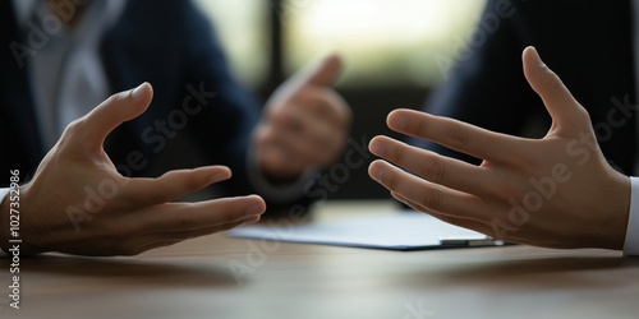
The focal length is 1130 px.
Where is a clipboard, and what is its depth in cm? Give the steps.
Location: (372, 234)
Edges: (229, 231), (505, 244)
Span in pixels = sqrt((505 - 229)**2 + (244 - 231)**2) = 276 px
Physical span ~ 25.0 cm
Depth = focal length * physical span / span in pixels = 1130 * 25.0 / 276 = 102.4 cm
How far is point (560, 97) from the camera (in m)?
0.803
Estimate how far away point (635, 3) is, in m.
1.471
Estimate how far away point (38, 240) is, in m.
0.834
